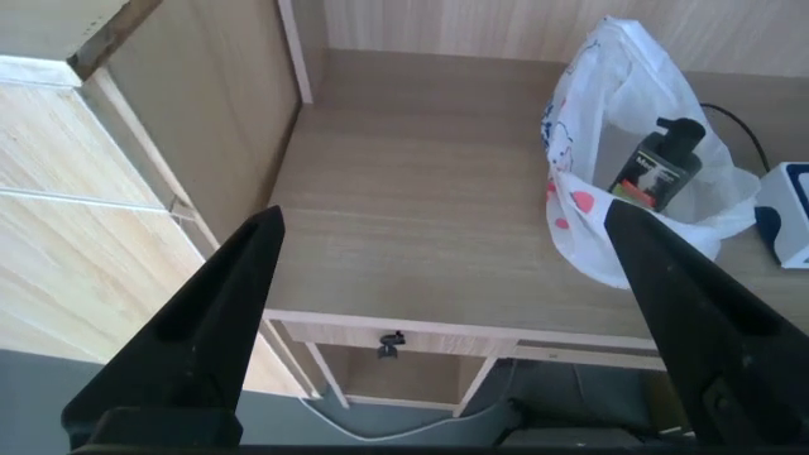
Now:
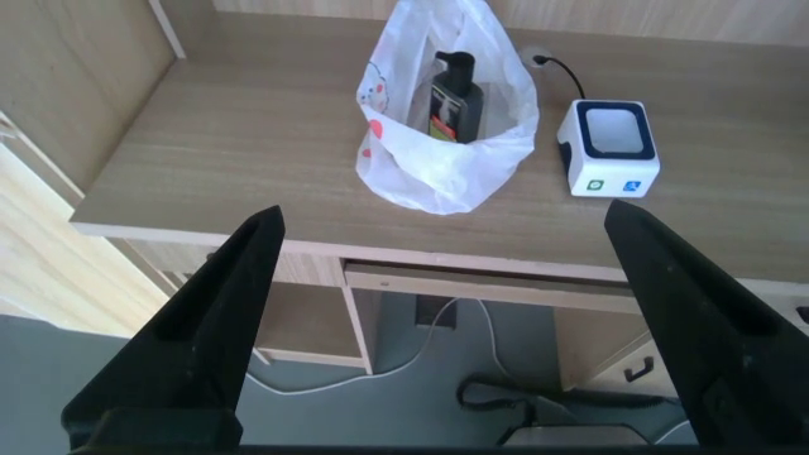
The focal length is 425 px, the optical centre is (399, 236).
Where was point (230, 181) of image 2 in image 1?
[404, 254]
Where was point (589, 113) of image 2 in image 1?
[801, 177]
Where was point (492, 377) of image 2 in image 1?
[582, 418]
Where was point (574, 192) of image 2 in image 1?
[786, 265]
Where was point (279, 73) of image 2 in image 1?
[419, 122]
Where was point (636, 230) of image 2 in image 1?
on the gripper
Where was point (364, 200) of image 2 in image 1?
[558, 276]
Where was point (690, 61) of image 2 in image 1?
out of view
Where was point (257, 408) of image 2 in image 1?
out of view
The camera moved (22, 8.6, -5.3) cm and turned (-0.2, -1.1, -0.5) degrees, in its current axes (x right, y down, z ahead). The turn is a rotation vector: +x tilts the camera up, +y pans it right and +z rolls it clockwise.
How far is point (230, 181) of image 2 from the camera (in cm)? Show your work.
Same point in image 1: (404, 254)
Lens distortion: small
Corrected for the turn = (404, 254) rotated by (0.2, 1.1, 0.5) degrees = (412, 253)
Shift in x = 412 - 230 = 182 px
Pixels from centre = 412 - 399 = 13 px
Depth = (focal length × move right - pixels from centre × move ahead) / shift = (425 × 22 - 13 × (-5.3)) / 182 = (9350 - (-68.9)) / 182 = 9418.9 / 182 = 51.8 cm
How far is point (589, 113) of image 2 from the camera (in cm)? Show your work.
Same point in image 1: (801, 177)
Lens distortion: small
Corrected for the turn = (801, 177) rotated by (0.2, 1.1, 0.5) degrees = (817, 178)
Shift in x = 817 - 589 = 228 px
Pixels from centre = 817 - 399 = 418 px
Depth = (focal length × move right - pixels from centre × move ahead) / shift = (425 × 22 - 418 × (-5.3)) / 228 = (9350 - (-2215.4)) / 228 = 11565.4 / 228 = 50.7 cm
